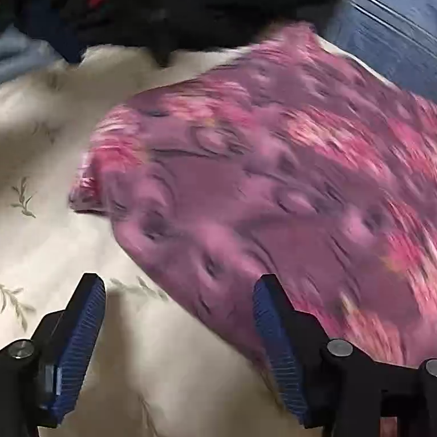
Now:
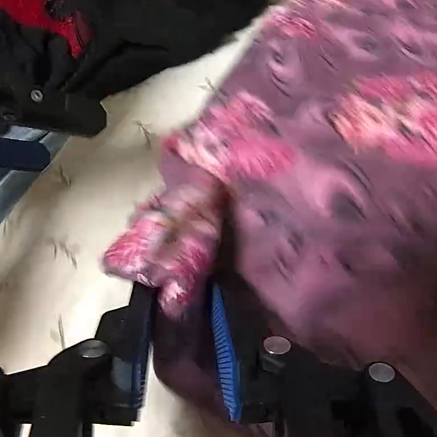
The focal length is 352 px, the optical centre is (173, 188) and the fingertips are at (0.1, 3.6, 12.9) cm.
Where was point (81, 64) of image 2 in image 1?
[99, 11]
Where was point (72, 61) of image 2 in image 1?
[86, 7]
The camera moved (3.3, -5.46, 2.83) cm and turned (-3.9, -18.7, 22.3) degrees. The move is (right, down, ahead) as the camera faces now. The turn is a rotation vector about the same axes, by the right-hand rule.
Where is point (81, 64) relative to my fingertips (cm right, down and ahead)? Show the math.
Same point in image 1: (99, 11)
Lens distortion: too large to triangulate
Estimated depth ≈ 22.6 cm
Right of the camera ≈ -6.3 cm
Down from the camera ≈ -8.6 cm
Offset = (right, down, depth) - fingertips = (-6.3, -8.6, 22.6) - (0.1, 3.6, 12.9) = (-6.4, -12.2, 9.7) cm
Is that point where the fingertips would close? no
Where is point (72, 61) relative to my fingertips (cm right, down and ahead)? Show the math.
Same point in image 1: (86, 7)
Lens distortion: too large to triangulate
Estimated depth ≈ 23.1 cm
Right of the camera ≈ -7.2 cm
Down from the camera ≈ -9.0 cm
Offset = (right, down, depth) - fingertips = (-7.2, -9.0, 23.1) - (0.1, 3.6, 12.9) = (-7.3, -12.6, 10.2) cm
Is that point where the fingertips would close? no
